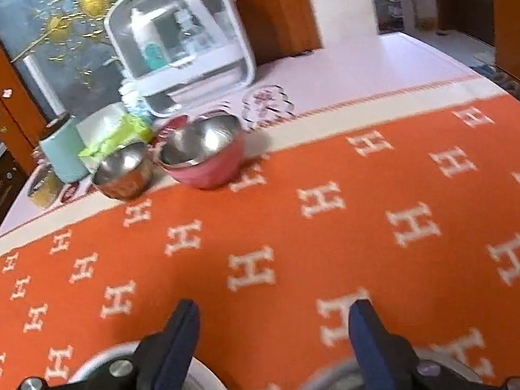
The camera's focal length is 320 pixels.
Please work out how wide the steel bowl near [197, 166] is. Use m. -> 0.109 m
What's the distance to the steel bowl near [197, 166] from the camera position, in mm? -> 376 mm
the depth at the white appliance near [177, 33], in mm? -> 563 mm
